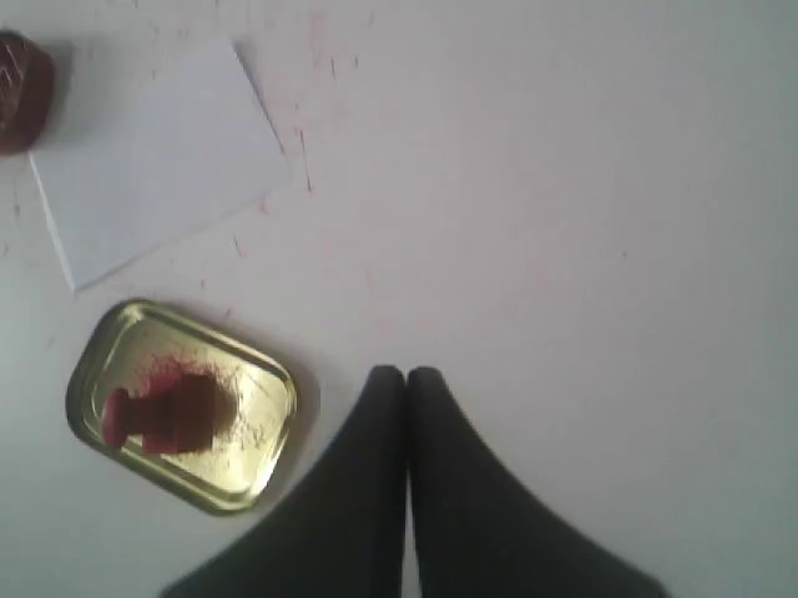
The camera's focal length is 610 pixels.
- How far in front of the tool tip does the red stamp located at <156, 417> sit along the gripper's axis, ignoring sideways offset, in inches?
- about 6.0 in
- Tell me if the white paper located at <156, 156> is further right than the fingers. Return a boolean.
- false
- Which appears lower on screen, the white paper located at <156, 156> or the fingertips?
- the fingertips
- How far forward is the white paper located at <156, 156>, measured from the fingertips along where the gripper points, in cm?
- about 27.4 cm
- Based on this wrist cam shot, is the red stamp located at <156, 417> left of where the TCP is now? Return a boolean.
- true
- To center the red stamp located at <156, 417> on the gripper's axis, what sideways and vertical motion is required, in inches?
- 4.5 in to the left, then 3.7 in down
